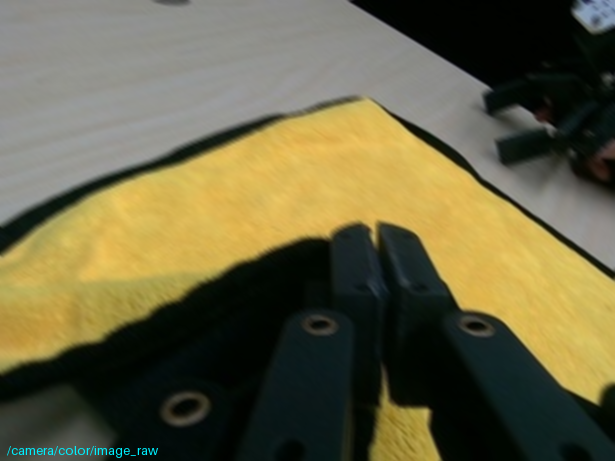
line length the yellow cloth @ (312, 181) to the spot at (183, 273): 104 millimeters
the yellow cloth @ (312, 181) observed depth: 256 millimeters
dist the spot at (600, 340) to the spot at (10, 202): 310 millimeters
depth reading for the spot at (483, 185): 314 millimeters
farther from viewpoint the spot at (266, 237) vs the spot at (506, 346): the spot at (266, 237)
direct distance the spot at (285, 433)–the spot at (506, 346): 37 millimeters
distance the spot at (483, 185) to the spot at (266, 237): 191 millimeters
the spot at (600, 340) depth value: 229 millimeters
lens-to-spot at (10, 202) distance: 188 millimeters
